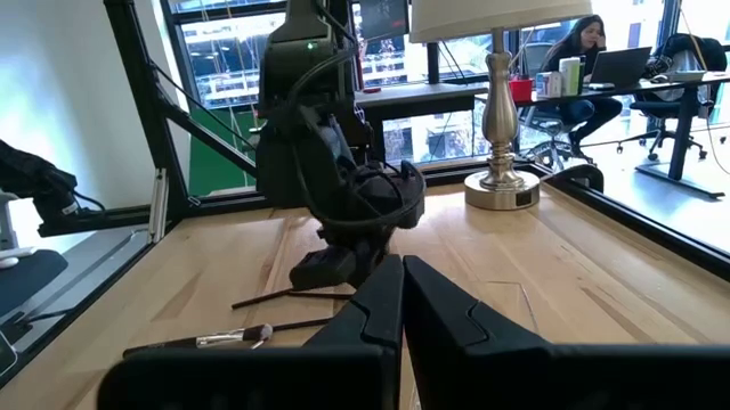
- Judging by the image, how wide do you think the laptop seen at [619, 64] is?
[A] 0.34m
[B] 0.18m
[C] 0.05m
[D] 0.09m
- A
